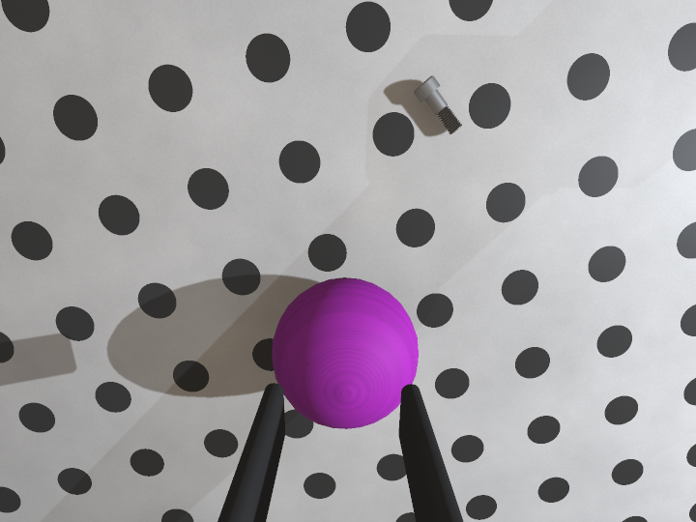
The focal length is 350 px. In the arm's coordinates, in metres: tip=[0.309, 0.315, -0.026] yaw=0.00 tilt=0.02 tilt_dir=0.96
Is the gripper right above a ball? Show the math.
Ball: at (344, 353)
Where the gripper would land: (341, 366)
Offset right in the picture ≈ 0.001 m
Offset up in the picture ≈ 0.004 m
Picture right, in the arm's axes = (cos(yaw), sin(yaw)) = (cos(0.00), sin(0.00)) = (1.000, 0.000)
Picture up, in the arm's axes = (-sin(yaw), cos(yaw)) = (0.000, 1.000)
Move = offset right × picture right + offset up × picture up = 0.001 × (1.000, 0.000) + 0.004 × (0.000, 1.000) = (0.001, 0.004) m
Target = tip + move = (0.309, 0.315) + (0.001, 0.004) = (0.310, 0.319) m
Length of the move = √(0.001² + 0.004²) = 0.004 m
Lined up (within 0.02 m)? 0.004 < 0.02, so yes
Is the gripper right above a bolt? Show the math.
Bolt: at (437, 103)
Where the gripper would land: (341, 366)
Offset right in the picture ≈ 0.036 m
Offset up in the picture ≈ 0.086 m
Picture right, in the arm's axes = (cos(yaw), sin(yaw)) = (cos(0.00), sin(0.00)) = (1.000, 0.000)
Picture up, in the arm's axes = (-sin(yaw), cos(yaw)) = (0.000, 1.000)
Move = offset right × picture right + offset up × picture up = 0.036 × (1.000, 0.000) + 0.086 × (0.000, 1.000) = (0.036, 0.086) m
Target = tip + move = (0.309, 0.315) + (0.036, 0.086) = (0.345, 0.401) m
Length of the move = √(0.036² + 0.086²) = 0.093 m
Lined up (within 0.02 m)? 0.093 ≥ 0.02, so no
